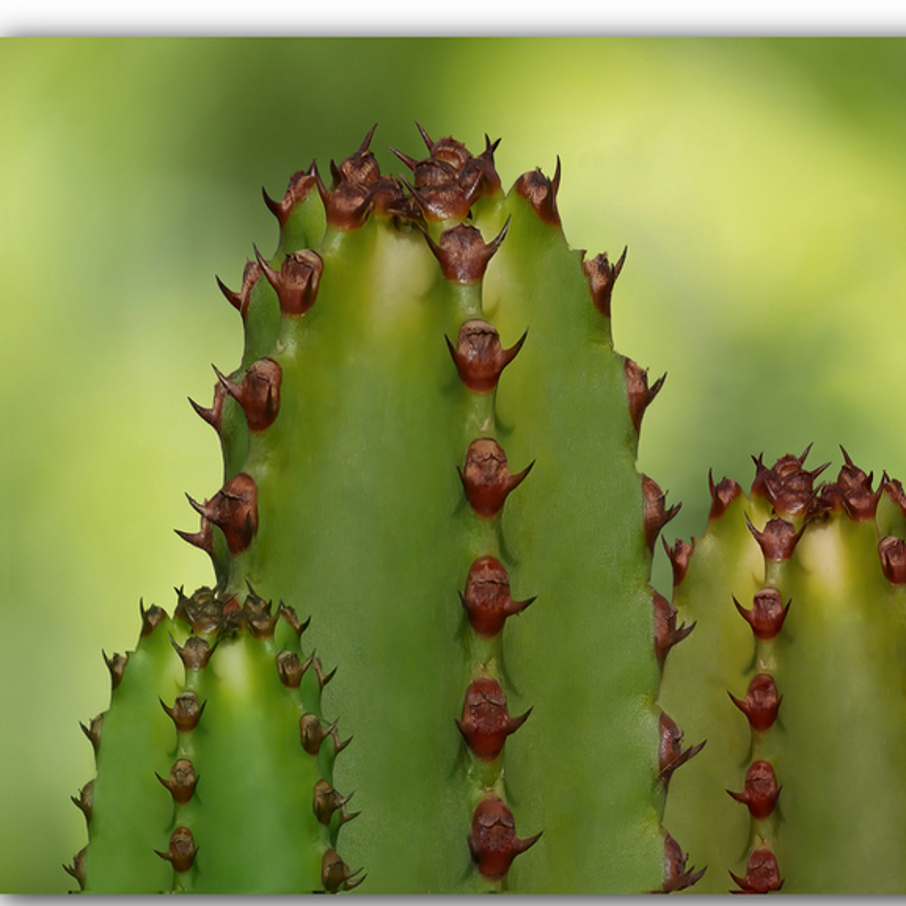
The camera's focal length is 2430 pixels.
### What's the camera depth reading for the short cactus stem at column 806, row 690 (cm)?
Maybe 36.0 centimeters.

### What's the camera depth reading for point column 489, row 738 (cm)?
Maybe 33.7 centimeters.

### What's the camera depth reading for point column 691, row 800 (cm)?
Maybe 36.6 centimeters.

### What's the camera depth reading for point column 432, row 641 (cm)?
Maybe 34.2 centimeters.

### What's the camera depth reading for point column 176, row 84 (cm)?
Maybe 48.4 centimeters.

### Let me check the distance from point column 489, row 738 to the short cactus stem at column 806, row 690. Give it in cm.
It comes to 5.0 centimeters.

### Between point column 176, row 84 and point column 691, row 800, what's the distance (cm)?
20.2 centimeters

